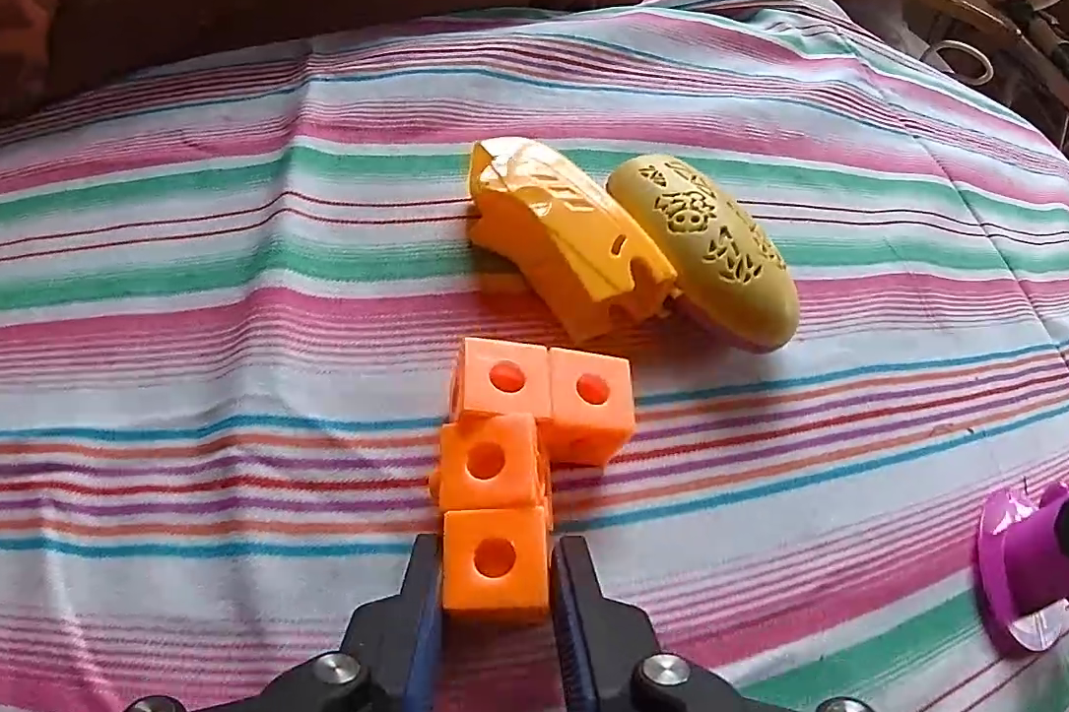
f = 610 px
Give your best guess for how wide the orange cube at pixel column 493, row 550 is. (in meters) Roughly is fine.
0.02 meters.
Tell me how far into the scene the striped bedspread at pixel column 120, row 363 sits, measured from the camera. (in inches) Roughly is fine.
6 inches.
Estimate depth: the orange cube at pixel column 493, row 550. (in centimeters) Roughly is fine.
11 centimeters.
